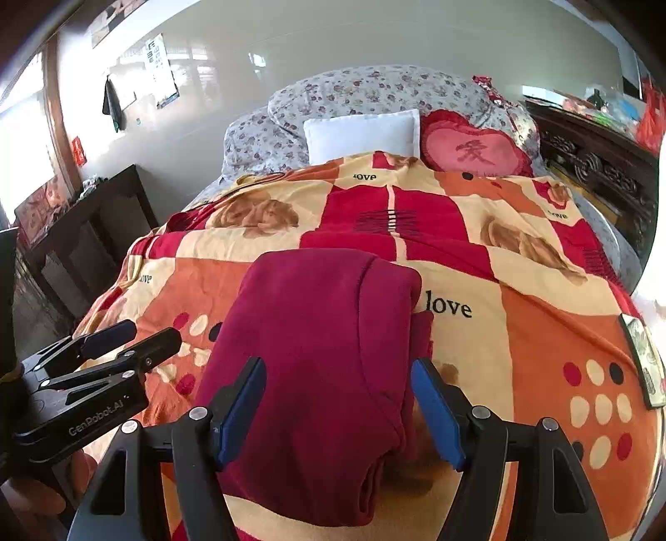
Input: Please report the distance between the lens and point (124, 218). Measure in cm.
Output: 148.3 centimetres or so.
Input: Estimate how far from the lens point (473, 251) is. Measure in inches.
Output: Looks like 12.2 inches.
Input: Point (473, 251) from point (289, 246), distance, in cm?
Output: I get 26.3 centimetres.
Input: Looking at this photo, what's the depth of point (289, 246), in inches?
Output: About 14.6 inches.
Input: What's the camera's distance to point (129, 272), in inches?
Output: Close to 18.0 inches.
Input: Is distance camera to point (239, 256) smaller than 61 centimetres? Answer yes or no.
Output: yes
